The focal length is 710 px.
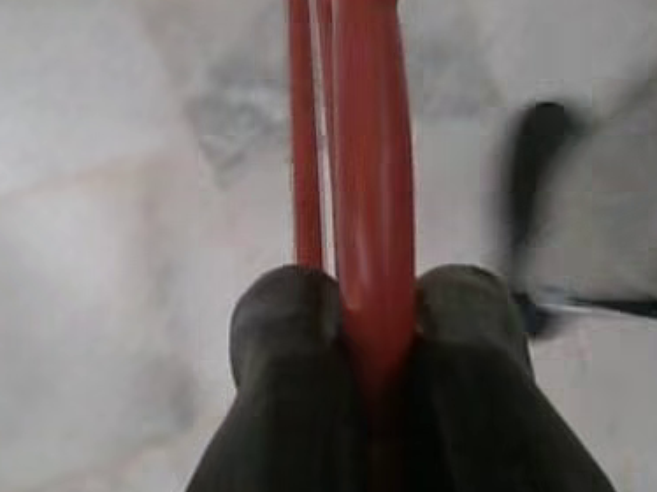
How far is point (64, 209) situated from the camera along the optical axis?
0.604 m

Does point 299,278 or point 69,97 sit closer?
point 299,278

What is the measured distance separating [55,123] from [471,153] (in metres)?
0.346

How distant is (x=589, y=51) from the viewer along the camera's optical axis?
554 millimetres

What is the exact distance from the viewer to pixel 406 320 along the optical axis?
78mm

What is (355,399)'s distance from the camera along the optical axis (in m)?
0.070

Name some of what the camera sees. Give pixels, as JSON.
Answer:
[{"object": "thin red plastic hanger", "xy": [362, 85]}]

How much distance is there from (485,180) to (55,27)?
375 mm

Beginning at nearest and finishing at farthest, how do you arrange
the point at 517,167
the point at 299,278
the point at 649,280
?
the point at 299,278 → the point at 649,280 → the point at 517,167

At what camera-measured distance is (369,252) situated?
77mm

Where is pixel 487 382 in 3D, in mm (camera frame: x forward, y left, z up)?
(69, -15, -13)

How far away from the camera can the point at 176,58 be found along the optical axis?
57.6 centimetres

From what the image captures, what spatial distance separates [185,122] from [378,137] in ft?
1.752

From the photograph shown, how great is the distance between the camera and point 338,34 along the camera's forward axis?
0.076 m

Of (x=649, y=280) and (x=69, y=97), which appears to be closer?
(x=649, y=280)

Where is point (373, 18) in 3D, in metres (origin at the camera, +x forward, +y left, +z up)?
(0.074, -0.005, 0.023)

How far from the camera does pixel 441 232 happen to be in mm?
589

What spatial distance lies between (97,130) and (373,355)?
0.563 metres
